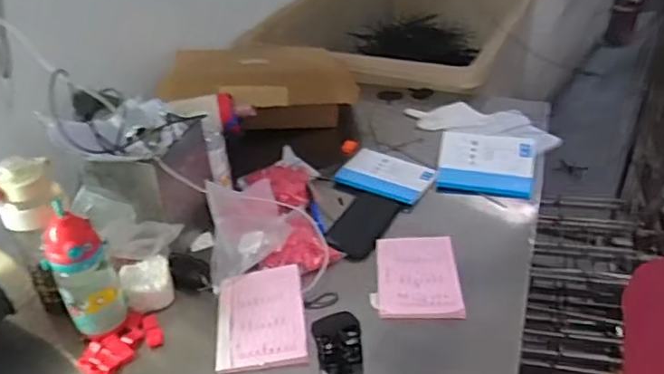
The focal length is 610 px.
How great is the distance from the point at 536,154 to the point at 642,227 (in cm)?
46.9

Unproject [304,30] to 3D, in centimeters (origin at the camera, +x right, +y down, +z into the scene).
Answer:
(-10.6, -59.7, 230.6)

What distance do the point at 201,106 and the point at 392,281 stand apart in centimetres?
47.1

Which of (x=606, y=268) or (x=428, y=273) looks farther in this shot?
(x=606, y=268)

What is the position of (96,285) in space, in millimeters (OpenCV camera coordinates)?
(-331, 138, 845)

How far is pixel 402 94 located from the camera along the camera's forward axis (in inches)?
58.88

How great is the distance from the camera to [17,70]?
3.277 ft

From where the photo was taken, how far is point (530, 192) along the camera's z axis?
3.714ft

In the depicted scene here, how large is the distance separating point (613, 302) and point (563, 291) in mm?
113

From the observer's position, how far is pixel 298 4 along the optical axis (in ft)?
7.497

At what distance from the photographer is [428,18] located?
2519 millimetres

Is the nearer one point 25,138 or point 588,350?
point 25,138

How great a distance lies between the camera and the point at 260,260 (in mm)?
955

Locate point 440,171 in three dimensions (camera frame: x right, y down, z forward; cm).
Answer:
(20.8, -3.0, 117.3)

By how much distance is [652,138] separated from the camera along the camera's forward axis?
172.1 cm

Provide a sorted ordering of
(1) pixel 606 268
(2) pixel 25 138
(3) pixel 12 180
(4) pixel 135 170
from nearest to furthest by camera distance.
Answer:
(3) pixel 12 180 → (4) pixel 135 170 → (2) pixel 25 138 → (1) pixel 606 268

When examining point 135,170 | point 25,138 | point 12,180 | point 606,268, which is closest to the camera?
point 12,180

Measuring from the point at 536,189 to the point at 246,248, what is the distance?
1.796 ft

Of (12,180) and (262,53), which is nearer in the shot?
(12,180)

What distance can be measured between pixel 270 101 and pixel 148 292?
51.2 cm

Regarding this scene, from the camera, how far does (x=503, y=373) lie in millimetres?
1516

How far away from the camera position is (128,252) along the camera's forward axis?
36.97 inches

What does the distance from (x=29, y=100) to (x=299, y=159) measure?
20.30 inches
